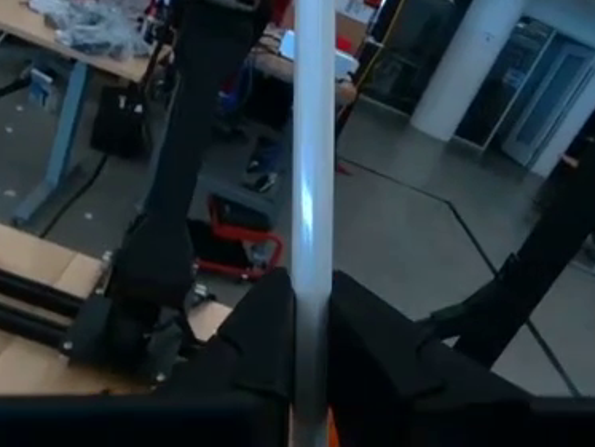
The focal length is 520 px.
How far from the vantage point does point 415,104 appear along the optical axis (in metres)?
5.790

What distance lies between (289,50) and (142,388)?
5.906ft

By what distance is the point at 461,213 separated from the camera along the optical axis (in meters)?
4.817

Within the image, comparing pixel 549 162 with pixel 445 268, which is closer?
pixel 445 268

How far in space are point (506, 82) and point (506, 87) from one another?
5.1 cm

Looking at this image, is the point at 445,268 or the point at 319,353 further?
the point at 445,268

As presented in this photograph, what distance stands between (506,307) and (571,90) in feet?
19.061

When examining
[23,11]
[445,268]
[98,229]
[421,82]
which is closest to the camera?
[23,11]

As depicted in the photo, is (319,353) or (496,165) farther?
(496,165)

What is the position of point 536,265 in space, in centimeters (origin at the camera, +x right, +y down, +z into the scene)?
(23.6, 4.2, 52.7)

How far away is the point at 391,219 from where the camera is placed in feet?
13.215

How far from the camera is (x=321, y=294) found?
0.092 metres

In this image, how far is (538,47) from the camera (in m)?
5.485

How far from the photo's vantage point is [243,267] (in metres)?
2.387

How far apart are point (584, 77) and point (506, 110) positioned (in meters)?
0.787

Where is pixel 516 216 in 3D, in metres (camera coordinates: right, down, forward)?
(2.122, -0.073, 5.171)

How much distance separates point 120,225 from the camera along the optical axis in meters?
2.422

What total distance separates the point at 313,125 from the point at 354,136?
216.48 inches

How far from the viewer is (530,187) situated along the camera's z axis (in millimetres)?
5676

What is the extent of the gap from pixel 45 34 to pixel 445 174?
4404mm

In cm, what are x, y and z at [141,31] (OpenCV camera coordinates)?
(-66.2, -81.3, 212.0)

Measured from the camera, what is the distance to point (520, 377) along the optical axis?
272.5 cm

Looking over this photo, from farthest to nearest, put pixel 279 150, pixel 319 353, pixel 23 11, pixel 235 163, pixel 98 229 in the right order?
pixel 279 150, pixel 235 163, pixel 98 229, pixel 23 11, pixel 319 353
